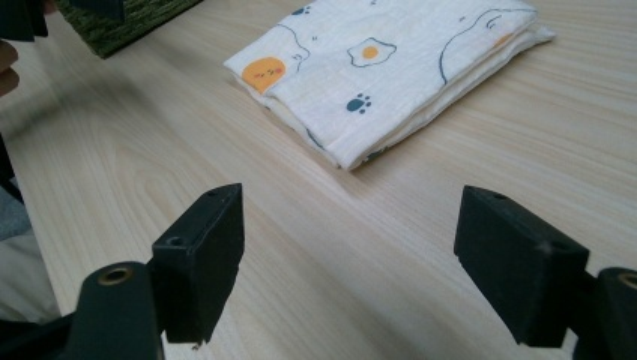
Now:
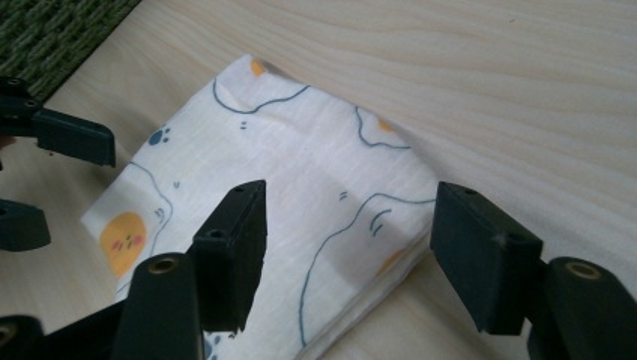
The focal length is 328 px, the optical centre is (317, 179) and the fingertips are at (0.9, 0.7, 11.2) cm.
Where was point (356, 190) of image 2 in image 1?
[472, 12]
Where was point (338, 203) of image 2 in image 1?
[458, 23]
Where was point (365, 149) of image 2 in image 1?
out of view
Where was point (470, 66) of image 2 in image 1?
out of view
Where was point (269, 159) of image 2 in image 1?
[399, 11]
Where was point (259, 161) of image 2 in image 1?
[390, 14]
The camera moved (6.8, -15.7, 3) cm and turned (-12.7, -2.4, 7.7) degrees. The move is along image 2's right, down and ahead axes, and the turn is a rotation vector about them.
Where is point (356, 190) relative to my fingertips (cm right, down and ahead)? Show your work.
Match in image 1: (472, 12)
Lens distortion: small
Corrected for the turn = (472, 12) rotated by (12.7, 2.4, -7.7) degrees = (483, -124)
Shift in y = -124 - 190 = -314 px
Pixels from centre = -124 - 179 = -303 px
Depth = (focal length · move down - pixels from centre · move ahead) / shift = (328 · (-15.7) - (-303) · 3) / (-314) = (-5149.6 - (-909)) / (-314) = -4240.6 / (-314) = 13.5 cm
Right of the camera = (x - centre x) · depth / focal length = (356 - 317) · 13.5 / 328 = 1.6 cm
Down from the camera = (y - centre y) · depth / focal length = (190 - 179) · 13.5 / 328 = 0.5 cm
Offset = (right, down, depth) - fingertips = (1.6, 0.5, 13.5) - (0.9, 0.7, 11.2) = (0.7, -0.2, 2.3) cm
Is that point where the fingertips would close? no
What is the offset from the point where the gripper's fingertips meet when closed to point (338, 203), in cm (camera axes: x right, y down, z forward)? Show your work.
Match in image 1: (458, 23)
Lens distortion: small
Corrected for the turn = (458, 23) rotated by (12.7, 2.4, -7.7) degrees = (467, -106)
Shift in y = -106 - 203 = -309 px
Pixels from centre = -106 - 179 = -285 px
Depth = (focal length · move down - pixels from centre · move ahead) / shift = (328 · (-15.7) - (-285) · 3) / (-309) = (-5149.6 - (-855)) / (-309) = -4294.6 / (-309) = 13.9 cm
Right of the camera = (x - centre x) · depth / focal length = (338 - 317) · 13.9 / 328 = 0.9 cm
Down from the camera = (y - centre y) · depth / focal length = (203 - 179) · 13.9 / 328 = 1.0 cm
Offset = (right, down, depth) - fingertips = (0.9, 1.0, 13.9) - (0.9, 0.7, 11.2) = (0.0, 0.3, 2.7) cm
Is that point where the fingertips would close? no
